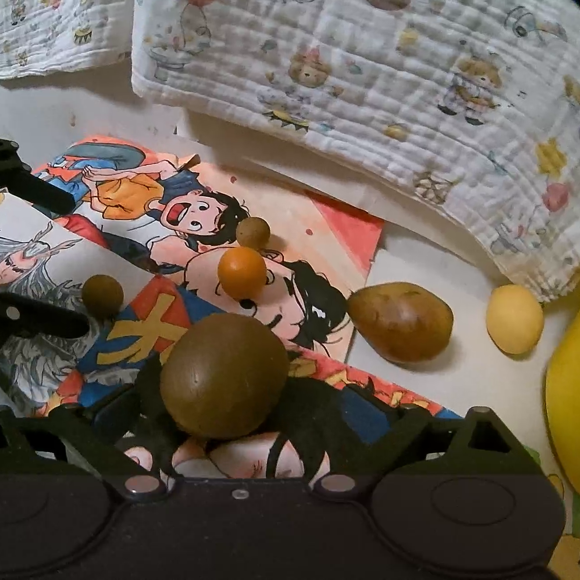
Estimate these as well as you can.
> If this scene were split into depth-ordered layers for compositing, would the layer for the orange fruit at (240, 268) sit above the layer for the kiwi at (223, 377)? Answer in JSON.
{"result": "no"}
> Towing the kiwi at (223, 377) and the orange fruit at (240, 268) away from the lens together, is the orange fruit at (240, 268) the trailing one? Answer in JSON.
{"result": "no"}
